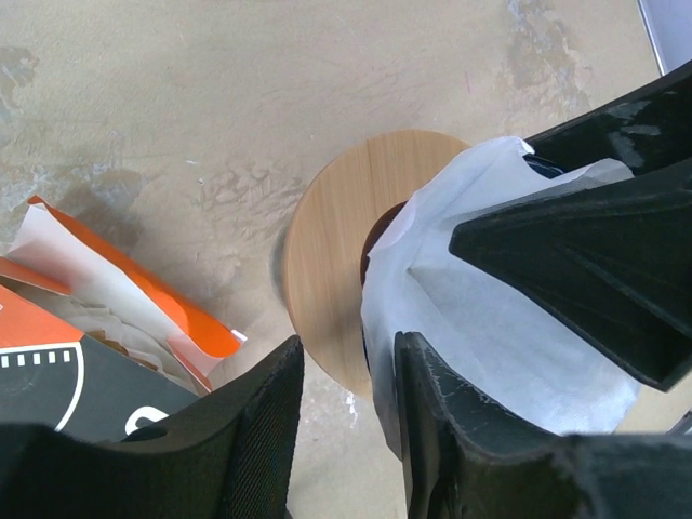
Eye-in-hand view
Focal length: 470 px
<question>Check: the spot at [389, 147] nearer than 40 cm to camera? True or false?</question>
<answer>true</answer>
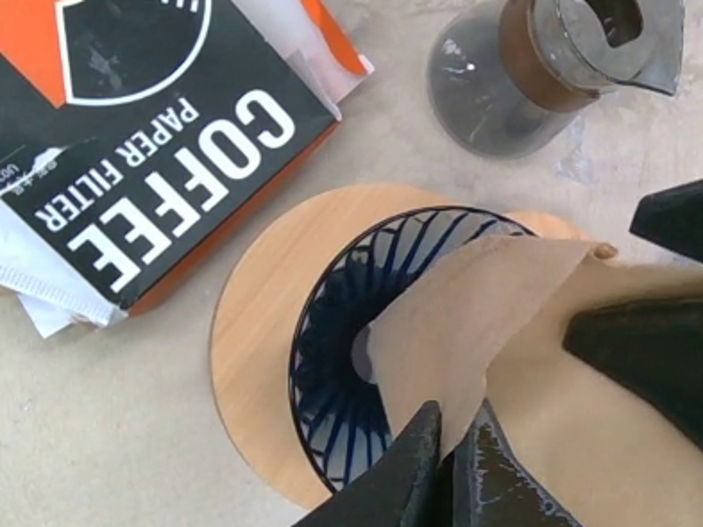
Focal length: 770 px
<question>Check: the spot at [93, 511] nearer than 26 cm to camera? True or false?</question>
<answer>false</answer>
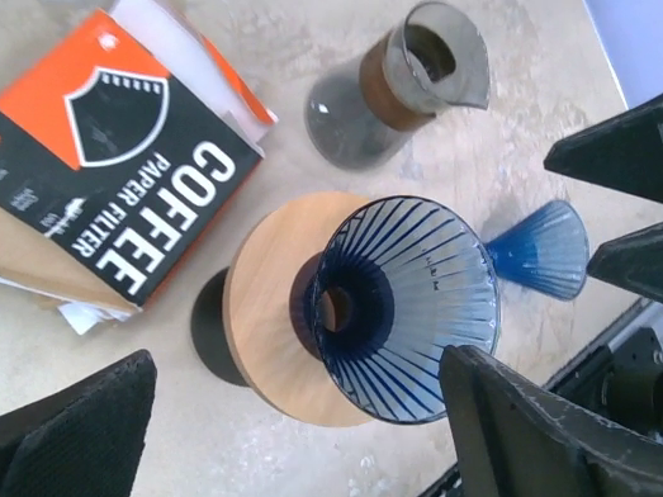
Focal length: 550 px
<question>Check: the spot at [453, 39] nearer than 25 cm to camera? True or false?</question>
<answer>false</answer>
